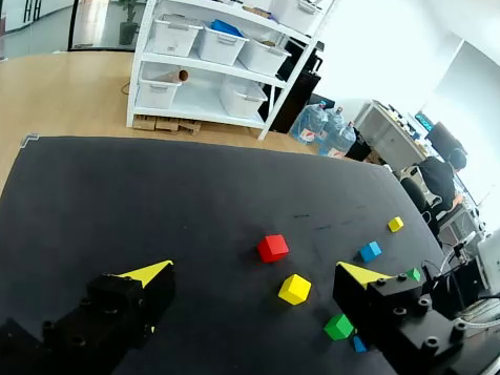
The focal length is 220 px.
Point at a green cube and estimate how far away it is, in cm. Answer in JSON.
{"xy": [338, 327], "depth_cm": 24.5}
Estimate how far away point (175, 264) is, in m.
0.255
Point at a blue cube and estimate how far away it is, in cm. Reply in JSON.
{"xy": [371, 250], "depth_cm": 38.3}
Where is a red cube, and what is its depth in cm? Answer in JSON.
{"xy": [272, 248], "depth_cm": 29.8}
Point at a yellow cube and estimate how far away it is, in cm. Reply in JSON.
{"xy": [293, 292], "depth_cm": 26.2}
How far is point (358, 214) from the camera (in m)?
0.495
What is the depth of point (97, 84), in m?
1.449
